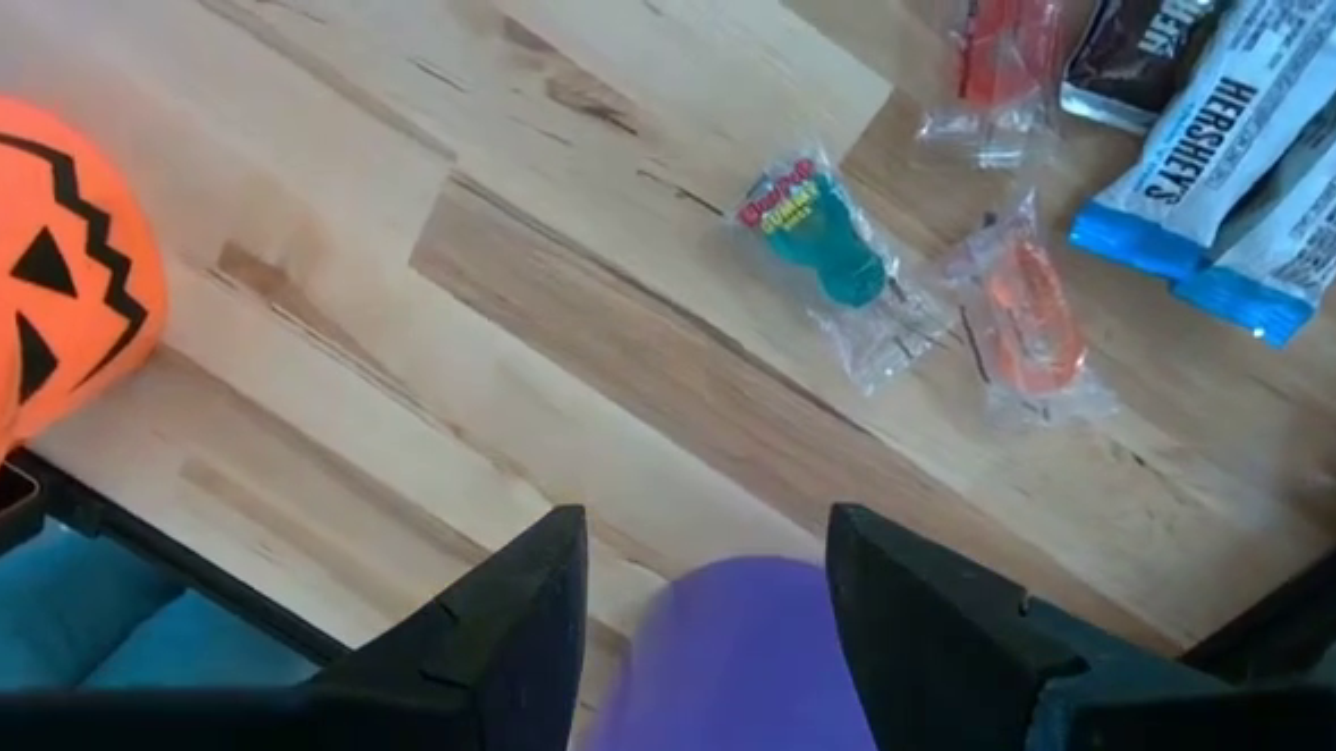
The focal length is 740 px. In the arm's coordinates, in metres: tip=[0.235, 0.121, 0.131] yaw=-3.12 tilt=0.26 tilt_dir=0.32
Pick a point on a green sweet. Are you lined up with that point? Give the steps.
Green sweet: pixel (831, 250)
Going straight down, the gripper lands at: (793, 285)
Gap right in the picture ≈ 0.011 m
Gap up in the picture ≈ 0.013 m
Picture right, in the arm's axes = (cos(yaw), sin(yaw)) = (cos(-3.12), sin(-3.12)) = (-1.000, -0.022)
Picture up, in the arm's axes = (-sin(yaw), cos(yaw)) = (0.022, -1.000)
Move = gap right × picture right + gap up × picture up = 0.011 × (-1.000, -0.022) + 0.013 × (0.022, -1.000) = (-0.011, -0.013) m
Target = tip + move = (0.235, 0.121) + (-0.011, -0.013) = (0.224, 0.108) m
Distance to move = √((-0.011)² + (-0.013)²) = 0.017 m
Lined up (within 0.02 m)? 0.017 < 0.02, so yes
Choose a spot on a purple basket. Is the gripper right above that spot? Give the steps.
Purple basket: pixel (738, 679)
Going straight down, the gripper lands at: (793, 285)
Gap right in the picture ≈ -0.002 m
Gap up in the picture ≈ -0.098 m
Picture right, in the arm's axes = (cos(yaw), sin(yaw)) = (cos(-3.12), sin(-3.12)) = (-1.000, -0.022)
Picture up, in the arm's axes = (-sin(yaw), cos(yaw)) = (0.022, -1.000)
Move = gap right × picture right + gap up × picture up = -0.002 × (-1.000, -0.022) + (-0.098) × (0.022, -1.000) = (0.000, 0.098) m
Target = tip + move = (0.235, 0.121) + (0.000, 0.098) = (0.235, 0.219) m
Distance to move = √(0.000² + 0.098²) = 0.098 m
Lined up (within 0.02 m)? 0.098 ≥ 0.02, so no
